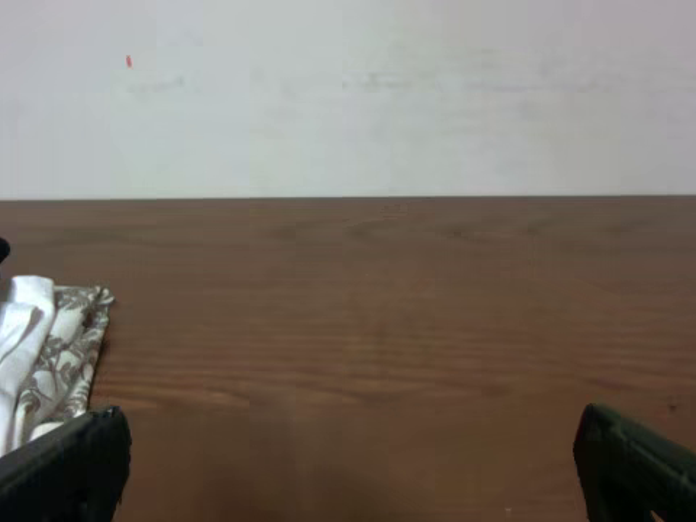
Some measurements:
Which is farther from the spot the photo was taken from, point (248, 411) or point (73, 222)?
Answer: Point (73, 222)
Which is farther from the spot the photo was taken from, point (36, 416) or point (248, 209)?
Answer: Point (248, 209)
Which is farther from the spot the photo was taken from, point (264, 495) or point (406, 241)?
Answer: Point (406, 241)
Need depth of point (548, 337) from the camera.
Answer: Approximately 38.5 cm
